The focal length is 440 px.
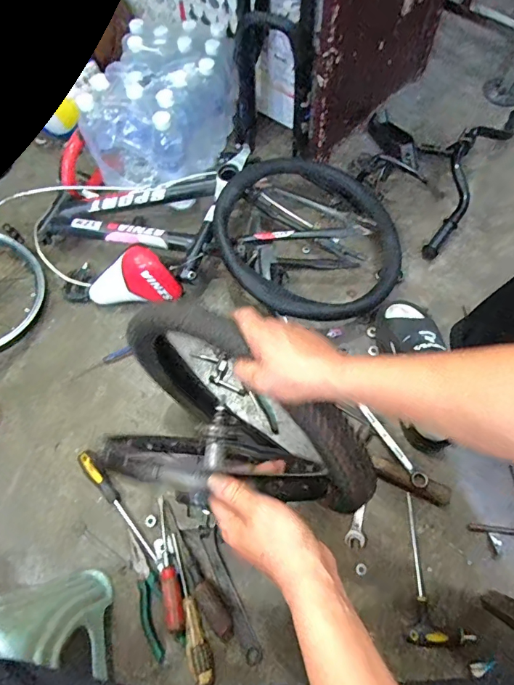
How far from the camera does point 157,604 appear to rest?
0.676 meters

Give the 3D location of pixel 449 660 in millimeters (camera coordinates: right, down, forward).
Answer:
(276, 456, 631)

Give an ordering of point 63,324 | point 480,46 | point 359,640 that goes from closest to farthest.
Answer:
1. point 359,640
2. point 63,324
3. point 480,46

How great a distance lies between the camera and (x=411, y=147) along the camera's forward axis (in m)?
1.018

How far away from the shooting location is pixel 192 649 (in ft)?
2.076

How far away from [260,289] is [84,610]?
0.554 metres

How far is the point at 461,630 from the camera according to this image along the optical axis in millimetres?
644

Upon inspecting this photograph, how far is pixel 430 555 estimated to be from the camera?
2.278 ft

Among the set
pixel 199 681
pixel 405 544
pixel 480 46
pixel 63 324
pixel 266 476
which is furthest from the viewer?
pixel 480 46

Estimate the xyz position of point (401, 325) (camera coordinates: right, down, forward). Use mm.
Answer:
(261, -31, 795)

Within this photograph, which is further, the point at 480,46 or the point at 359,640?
the point at 480,46

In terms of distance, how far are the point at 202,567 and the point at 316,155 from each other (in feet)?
2.843

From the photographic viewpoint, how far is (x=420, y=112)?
1079mm

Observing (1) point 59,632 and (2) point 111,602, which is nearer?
(1) point 59,632

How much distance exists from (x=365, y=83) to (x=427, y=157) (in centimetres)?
22.7

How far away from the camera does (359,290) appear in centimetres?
90.7

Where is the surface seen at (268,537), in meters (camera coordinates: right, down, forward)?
(0.010, 0.170, 0.384)

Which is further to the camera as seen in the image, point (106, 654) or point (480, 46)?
point (480, 46)

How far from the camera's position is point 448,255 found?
0.909 metres

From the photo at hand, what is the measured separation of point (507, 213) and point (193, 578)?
958mm

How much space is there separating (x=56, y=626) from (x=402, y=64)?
1.281 m

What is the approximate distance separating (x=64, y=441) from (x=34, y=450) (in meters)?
0.051

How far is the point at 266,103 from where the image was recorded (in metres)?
1.047
